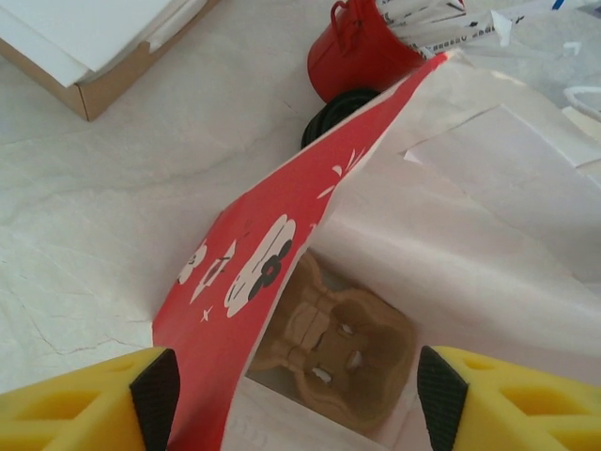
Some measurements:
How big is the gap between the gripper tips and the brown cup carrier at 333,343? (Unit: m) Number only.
0.262
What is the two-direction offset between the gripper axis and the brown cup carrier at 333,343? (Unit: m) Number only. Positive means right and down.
(0.036, 0.175)
